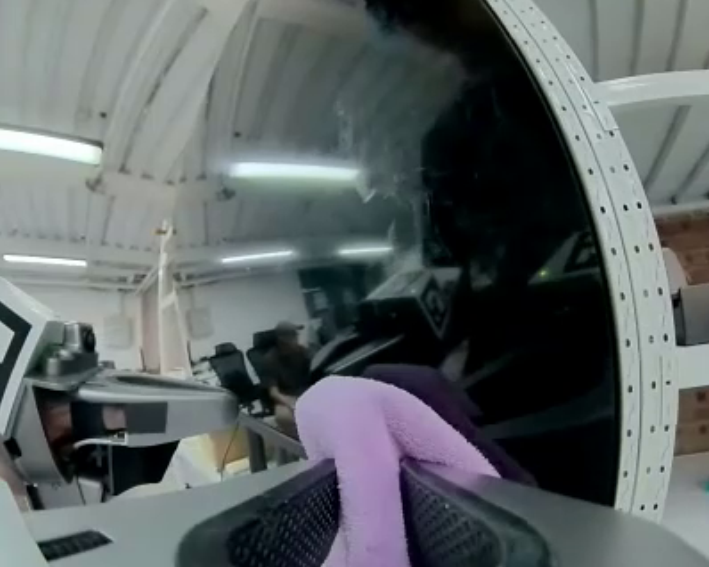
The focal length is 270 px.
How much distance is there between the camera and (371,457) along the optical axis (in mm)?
86

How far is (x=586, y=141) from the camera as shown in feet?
1.089

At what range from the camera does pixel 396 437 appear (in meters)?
0.090

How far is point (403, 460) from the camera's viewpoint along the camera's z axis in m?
0.087

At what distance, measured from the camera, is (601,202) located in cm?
31.3

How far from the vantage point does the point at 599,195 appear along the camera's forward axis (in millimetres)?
315

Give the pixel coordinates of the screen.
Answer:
[506,227]

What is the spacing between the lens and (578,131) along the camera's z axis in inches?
13.42

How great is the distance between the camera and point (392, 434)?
0.298ft

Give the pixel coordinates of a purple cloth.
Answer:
(383, 428)
